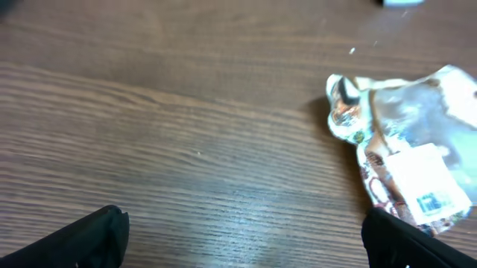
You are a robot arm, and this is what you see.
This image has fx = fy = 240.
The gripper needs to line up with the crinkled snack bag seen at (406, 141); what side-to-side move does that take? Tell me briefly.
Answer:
From here, 12.8 cm right.
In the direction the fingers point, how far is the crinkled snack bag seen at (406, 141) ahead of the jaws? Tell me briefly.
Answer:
The crinkled snack bag seen at (406, 141): 9.2 cm.
